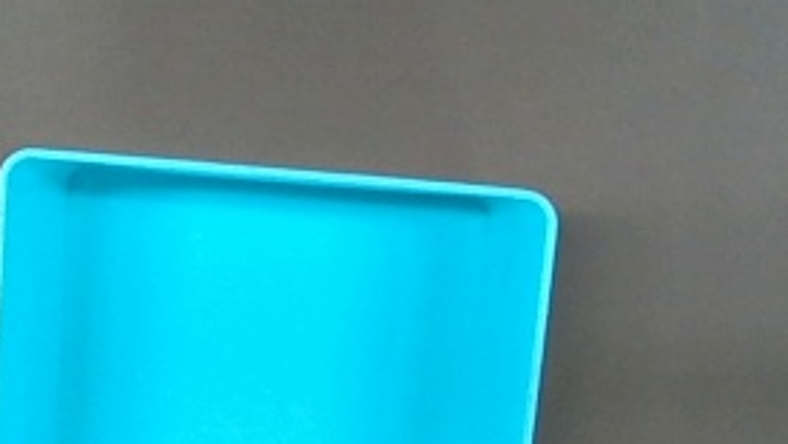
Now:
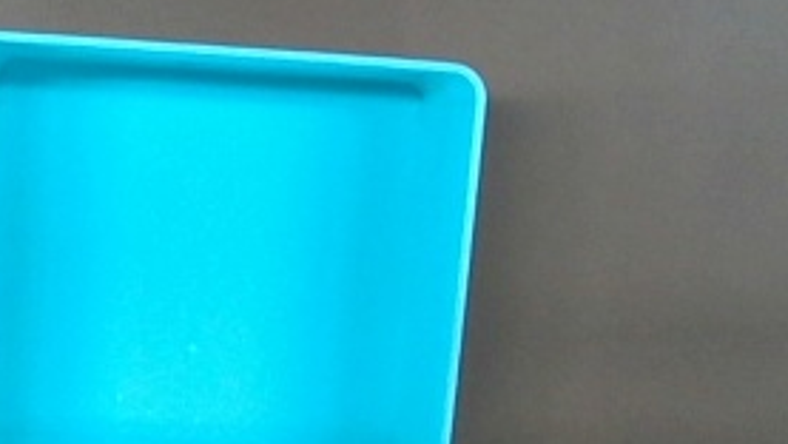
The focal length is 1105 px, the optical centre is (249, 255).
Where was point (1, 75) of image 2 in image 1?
[71, 183]
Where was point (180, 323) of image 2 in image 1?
[242, 430]
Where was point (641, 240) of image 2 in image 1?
[707, 356]
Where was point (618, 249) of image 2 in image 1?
[684, 365]
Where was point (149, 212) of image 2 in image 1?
[214, 319]
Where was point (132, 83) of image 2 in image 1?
[200, 193]
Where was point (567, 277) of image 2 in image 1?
[632, 392]
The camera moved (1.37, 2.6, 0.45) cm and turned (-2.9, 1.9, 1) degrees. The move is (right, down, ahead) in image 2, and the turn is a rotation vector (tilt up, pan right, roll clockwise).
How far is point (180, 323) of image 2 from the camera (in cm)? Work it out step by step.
Match in image 1: (242, 430)
Lens distortion: small
Corrected for the turn = (242, 430) rotated by (2.9, -1.9, -1) degrees = (208, 374)
Disparity in y = 374 - 323 = 51 px
Pixels from centre = 374 - 255 = 119 px
Depth = (focal length * move down - pixels from centre * move ahead) / disparity = (1105 * 2.6 - 119 * 0.45) / 51 = (2873 - 53.55) / 51 = 2819.45 / 51 = 55.3 cm
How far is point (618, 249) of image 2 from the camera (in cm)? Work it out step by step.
Match in image 1: (684, 365)
Lens distortion: small
Corrected for the turn = (684, 365) rotated by (2.9, -1.9, -1) degrees = (642, 301)
Disparity in y = 301 - 249 = 52 px
Pixels from centre = 301 - 255 = 46 px
Depth = (focal length * move down - pixels from centre * move ahead) / disparity = (1105 * 2.6 - 46 * 0.45) / 52 = (2873 - 20.7) / 52 = 2852.3 / 52 = 54.9 cm
